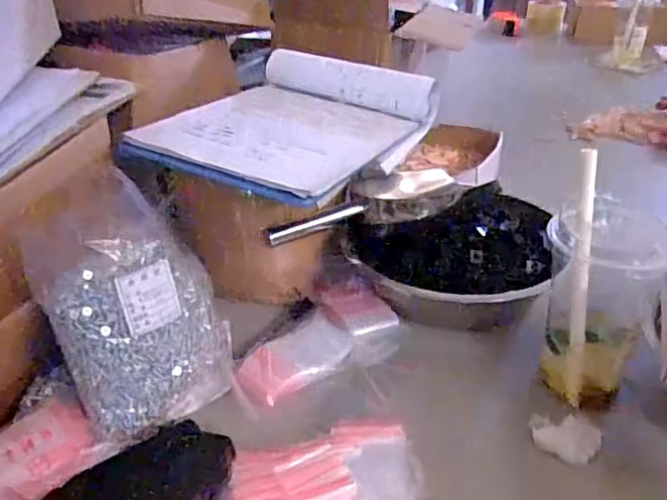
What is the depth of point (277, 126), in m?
0.61
